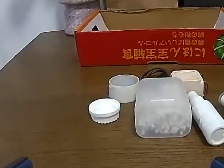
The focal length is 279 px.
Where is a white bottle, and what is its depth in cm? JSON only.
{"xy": [210, 119], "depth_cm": 30.6}
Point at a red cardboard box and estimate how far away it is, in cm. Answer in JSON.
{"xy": [161, 48], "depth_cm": 51.4}
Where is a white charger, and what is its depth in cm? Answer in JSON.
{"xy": [187, 80], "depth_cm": 38.6}
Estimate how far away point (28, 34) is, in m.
0.902
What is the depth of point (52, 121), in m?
0.375
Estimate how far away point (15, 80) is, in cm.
51.8
